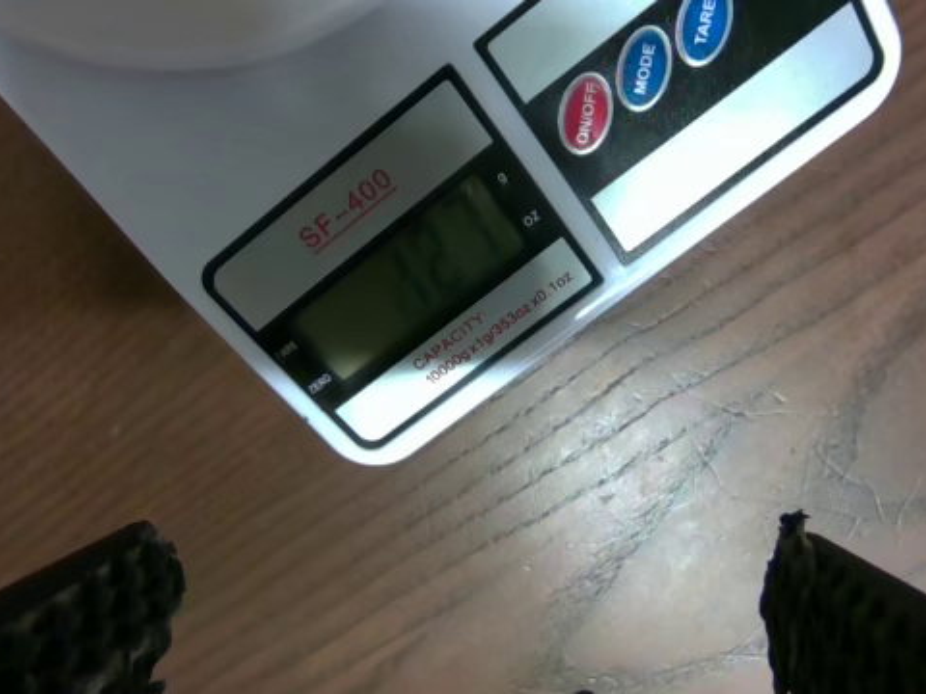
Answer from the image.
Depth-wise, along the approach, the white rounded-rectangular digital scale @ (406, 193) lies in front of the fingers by 6cm.
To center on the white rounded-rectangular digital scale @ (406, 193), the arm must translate left.
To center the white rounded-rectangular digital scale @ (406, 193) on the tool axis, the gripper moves 1cm left and 4cm up.
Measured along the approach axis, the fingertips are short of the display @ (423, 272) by 6cm.
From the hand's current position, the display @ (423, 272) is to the left.
